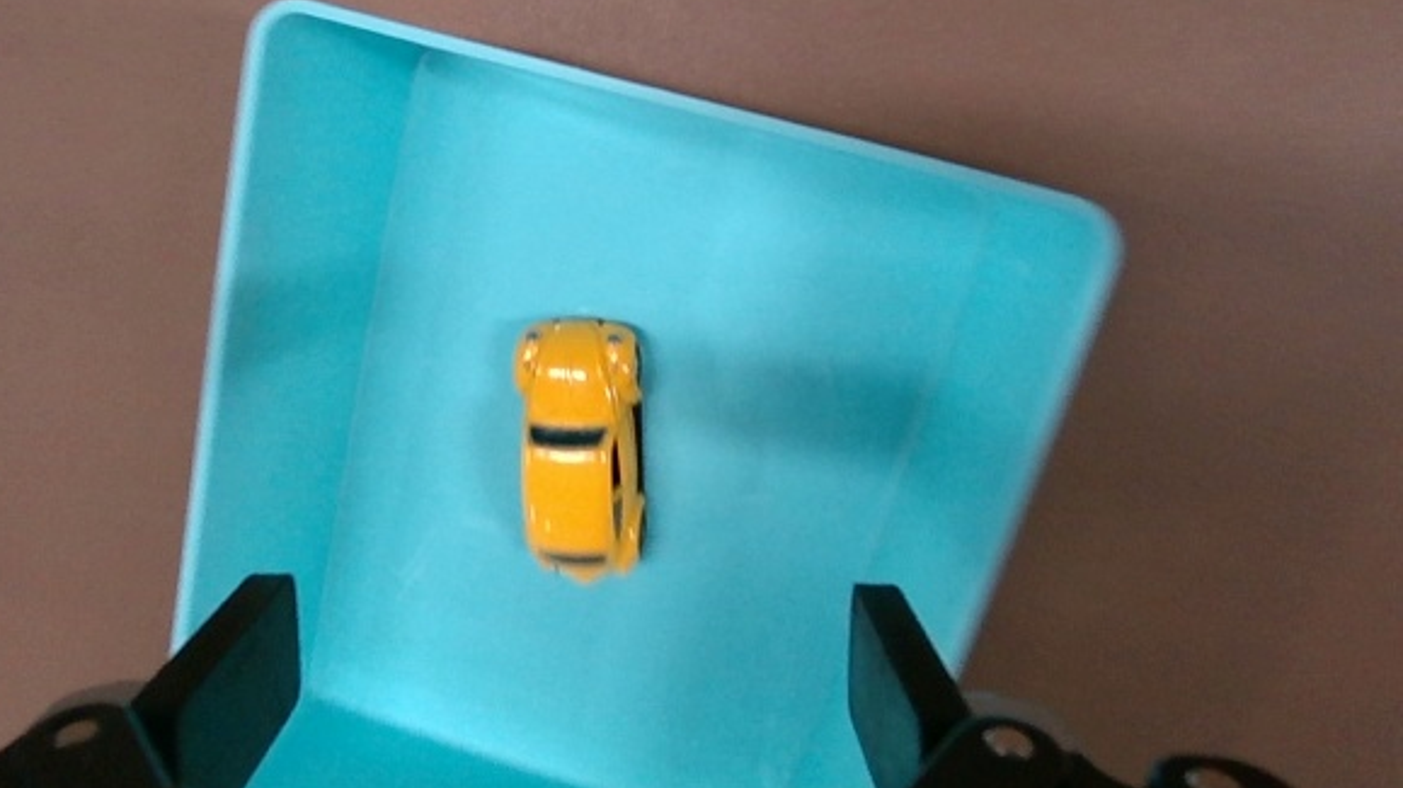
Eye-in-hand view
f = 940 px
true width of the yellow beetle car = 4.5 cm
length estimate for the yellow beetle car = 10.2 cm
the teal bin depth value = 35.5 cm
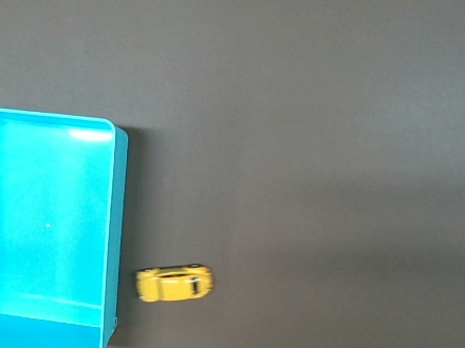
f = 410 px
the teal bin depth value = 59.7 cm
